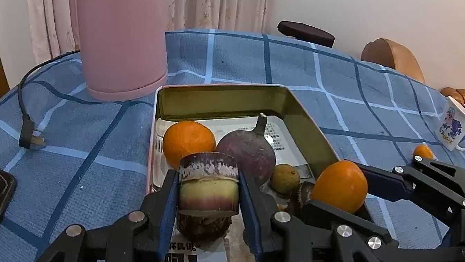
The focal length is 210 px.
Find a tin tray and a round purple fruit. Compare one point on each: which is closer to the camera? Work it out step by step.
Tin tray: pixel (222, 97), depth ≈ 24.0 cm
Round purple fruit: pixel (248, 153), depth ≈ 15.4 cm
Comparison: 15.4 < 24.0
Answer: round purple fruit
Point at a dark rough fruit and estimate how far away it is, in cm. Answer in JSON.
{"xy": [201, 226], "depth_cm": 12.8}
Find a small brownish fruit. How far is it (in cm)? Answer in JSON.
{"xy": [284, 177], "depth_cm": 16.3}
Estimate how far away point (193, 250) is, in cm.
13.1
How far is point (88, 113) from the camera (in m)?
0.25
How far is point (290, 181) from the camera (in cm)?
16.0
